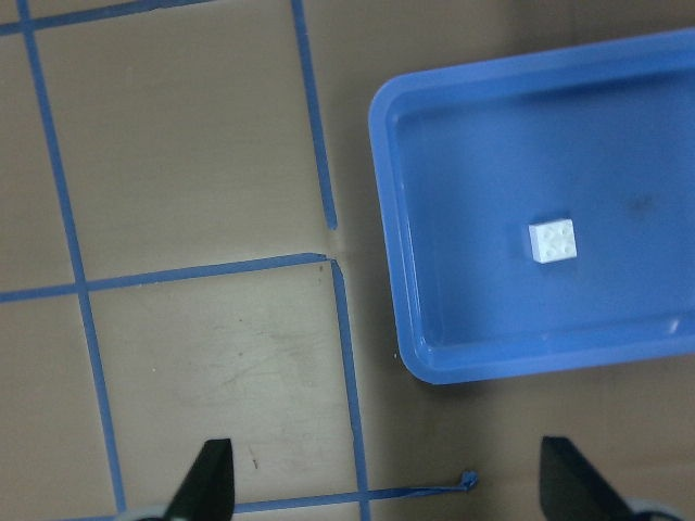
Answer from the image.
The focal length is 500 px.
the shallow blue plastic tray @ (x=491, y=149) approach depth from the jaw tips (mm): 313
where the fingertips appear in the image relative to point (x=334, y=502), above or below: above
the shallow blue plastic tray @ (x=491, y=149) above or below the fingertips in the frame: above
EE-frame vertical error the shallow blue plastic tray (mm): up 129
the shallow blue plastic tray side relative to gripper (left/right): right
